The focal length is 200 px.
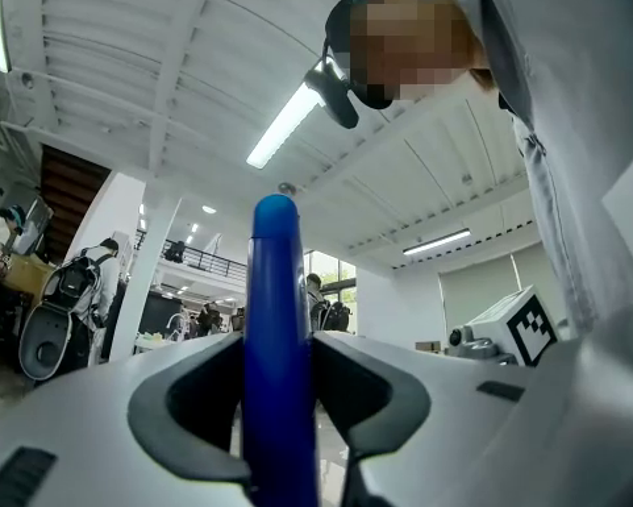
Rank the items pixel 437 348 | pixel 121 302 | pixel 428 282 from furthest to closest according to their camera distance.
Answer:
pixel 428 282 → pixel 437 348 → pixel 121 302

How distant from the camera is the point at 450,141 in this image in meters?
1.773

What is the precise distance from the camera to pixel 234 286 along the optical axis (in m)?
6.168

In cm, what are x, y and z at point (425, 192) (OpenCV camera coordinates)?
(151.3, -79.3, 256.2)

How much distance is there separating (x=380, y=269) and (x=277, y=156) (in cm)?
395.4

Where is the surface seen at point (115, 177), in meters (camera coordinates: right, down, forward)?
(-2.506, -0.950, 1.605)

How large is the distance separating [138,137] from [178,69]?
1.111 m

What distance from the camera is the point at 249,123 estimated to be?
63.41 inches

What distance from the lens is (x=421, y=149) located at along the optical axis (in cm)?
190.8

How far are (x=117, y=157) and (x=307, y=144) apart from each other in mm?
2318

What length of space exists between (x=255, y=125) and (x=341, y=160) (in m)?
0.980

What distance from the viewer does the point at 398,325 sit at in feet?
16.239

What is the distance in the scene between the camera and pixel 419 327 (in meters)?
4.626

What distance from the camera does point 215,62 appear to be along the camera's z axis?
102.6 centimetres

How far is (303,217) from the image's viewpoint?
3198 mm

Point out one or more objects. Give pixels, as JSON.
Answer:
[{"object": "bottle", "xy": [277, 362]}]

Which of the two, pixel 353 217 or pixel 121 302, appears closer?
pixel 121 302

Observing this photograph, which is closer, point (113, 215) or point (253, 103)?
point (253, 103)
